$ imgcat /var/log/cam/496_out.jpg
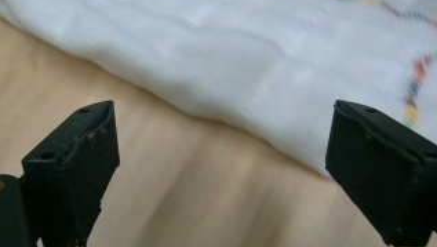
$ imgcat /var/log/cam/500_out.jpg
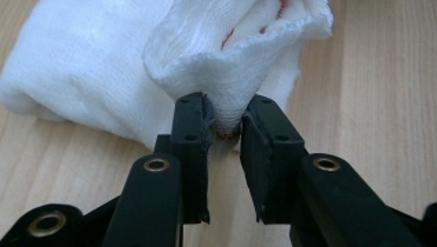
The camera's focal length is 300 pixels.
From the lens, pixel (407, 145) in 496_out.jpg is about 7.0 cm away.
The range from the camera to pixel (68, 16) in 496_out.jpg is 16.3 cm.
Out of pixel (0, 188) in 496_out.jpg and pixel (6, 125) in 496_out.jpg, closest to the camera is pixel (0, 188) in 496_out.jpg.
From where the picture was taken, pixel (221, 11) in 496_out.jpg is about 17.4 cm away.
